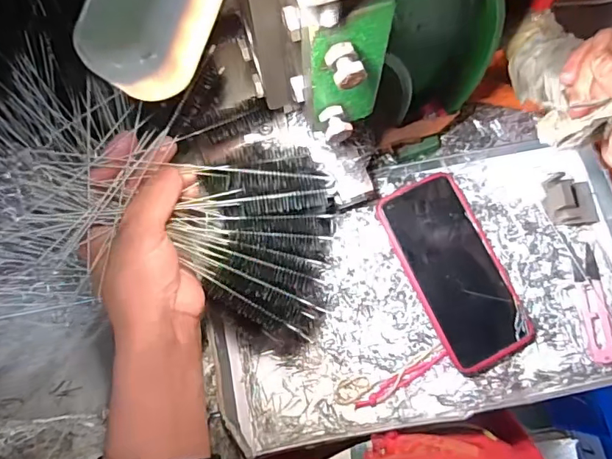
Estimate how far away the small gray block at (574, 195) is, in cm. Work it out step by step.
Edge pixels: (542, 203), (594, 203)
Physical size across the line of sight ≈ 4.7 cm
Apparent size = 594 - 542 = 52 px
Focal length ≈ 490 px
Depth = focal length · physical size / apparent size = 490 · 4.7 / 52 = 44.3 cm
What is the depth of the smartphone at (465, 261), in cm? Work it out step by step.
Edge pixels: (410, 183), (500, 361)
Physical size across the line of sight ≈ 17.0 cm
Apparent size = √((500 - 410)² + (361 - 183)²) = 199 px
Depth = focal length · physical size / apparent size = 490 · 17.0 / 199 = 41.9 cm
